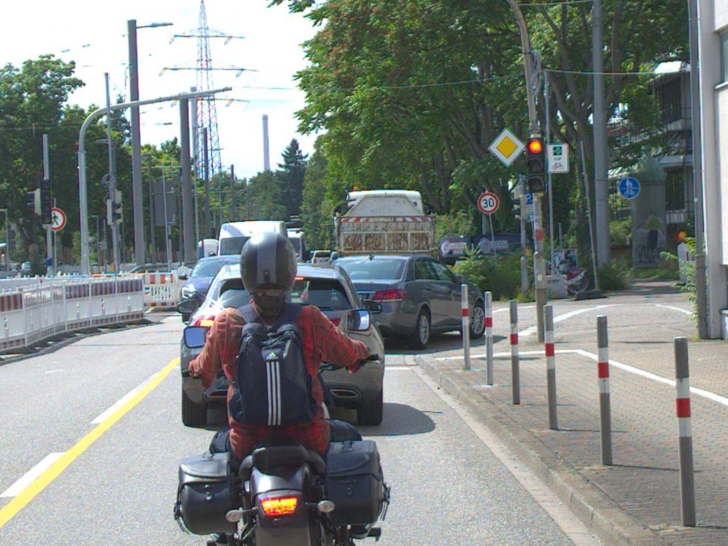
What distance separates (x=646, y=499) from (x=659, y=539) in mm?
1644

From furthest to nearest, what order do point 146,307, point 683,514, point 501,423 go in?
point 146,307 > point 501,423 > point 683,514

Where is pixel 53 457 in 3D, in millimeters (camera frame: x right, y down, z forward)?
(-2356, 1393, 17338)

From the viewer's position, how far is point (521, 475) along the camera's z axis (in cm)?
1582

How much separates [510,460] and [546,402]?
4.39 meters

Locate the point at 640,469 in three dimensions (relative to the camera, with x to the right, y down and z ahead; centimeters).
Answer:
(176, 124, 1462)

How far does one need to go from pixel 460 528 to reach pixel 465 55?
66.2 meters

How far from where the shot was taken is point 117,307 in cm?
4770

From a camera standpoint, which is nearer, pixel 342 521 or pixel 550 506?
pixel 342 521

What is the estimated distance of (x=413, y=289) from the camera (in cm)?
3431

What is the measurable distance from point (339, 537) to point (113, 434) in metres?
10.5

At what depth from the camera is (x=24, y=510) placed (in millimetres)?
13766

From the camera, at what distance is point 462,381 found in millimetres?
26575

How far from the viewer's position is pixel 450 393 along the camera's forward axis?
80.4ft

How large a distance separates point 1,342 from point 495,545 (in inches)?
955

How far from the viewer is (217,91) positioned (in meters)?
59.4

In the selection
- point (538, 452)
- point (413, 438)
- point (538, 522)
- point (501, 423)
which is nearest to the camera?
point (538, 522)

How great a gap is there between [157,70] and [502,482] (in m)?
55.8

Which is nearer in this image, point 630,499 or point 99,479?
point 630,499

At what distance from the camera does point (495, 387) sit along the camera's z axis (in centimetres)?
2371

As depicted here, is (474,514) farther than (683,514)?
Yes

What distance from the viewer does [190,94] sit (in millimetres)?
59362

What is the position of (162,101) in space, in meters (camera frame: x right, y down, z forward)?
(-5.22, -4.39, 59.16)
